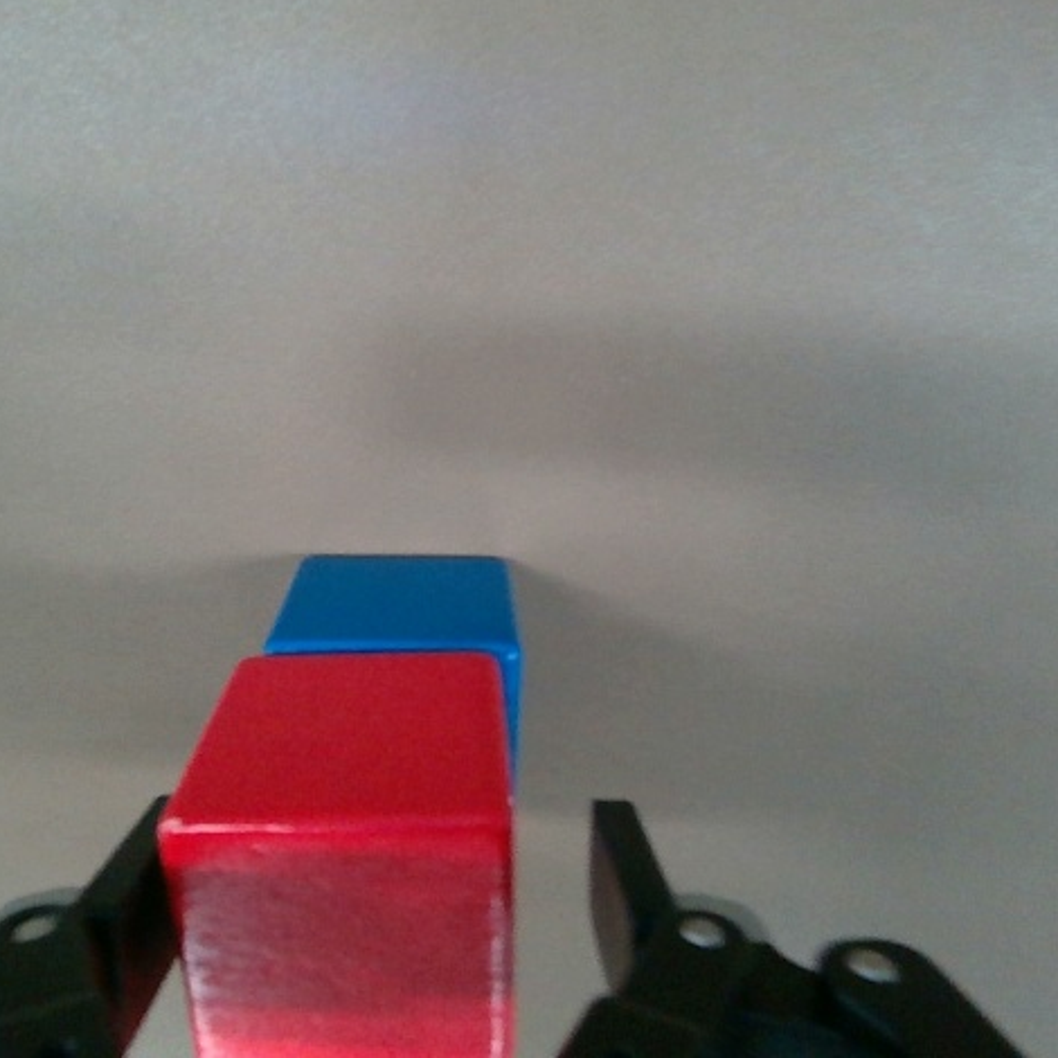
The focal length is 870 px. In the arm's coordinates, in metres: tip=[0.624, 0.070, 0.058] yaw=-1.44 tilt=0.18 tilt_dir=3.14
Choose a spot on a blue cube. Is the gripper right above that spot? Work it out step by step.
Blue cube: at (397, 608)
Spot straight below the gripper: (402, 838)
Error right in the image ≈ -0.002 m
Error up in the image ≈ 0.036 m
Image right, in the arm's axes = (cos(yaw), sin(yaw)) = (cos(-1.44), sin(-1.44)) = (0.130, -0.991)
Image up, in the arm's axes = (-sin(yaw), cos(yaw)) = (0.991, 0.130)
Move = error right · image right + error up · image up = -0.002 · (0.130, -0.991) + 0.036 · (0.991, 0.130) = (0.035, 0.007) m
New position = tip + move = (0.624, 0.070) + (0.035, 0.007) = (0.659, 0.077) m
Length of the move = √(0.035² + 0.007²) = 0.036 m
Lined up (within 0.02 m)? 0.036 ≥ 0.02, so no
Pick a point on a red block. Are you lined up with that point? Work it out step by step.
Red block: at (343, 845)
Spot straight below the gripper: (402, 838)
Error right in the image ≈ -0.004 m
Error up in the image ≈ 0.029 m
Image right, in the arm's axes = (cos(yaw), sin(yaw)) = (cos(-1.44), sin(-1.44)) = (0.130, -0.991)
Image up, in the arm's axes = (-sin(yaw), cos(yaw)) = (0.991, 0.130)
Move = error right · image right + error up · image up = -0.004 · (0.130, -0.991) + 0.029 · (0.991, 0.130) = (0.028, 0.008) m
New position = tip + move = (0.624, 0.070) + (0.028, 0.008) = (0.652, 0.078) m
Length of the move = √(0.028² + 0.008²) = 0.029 m
Lined up (within 0.02 m)? 0.029 ≥ 0.02, so no
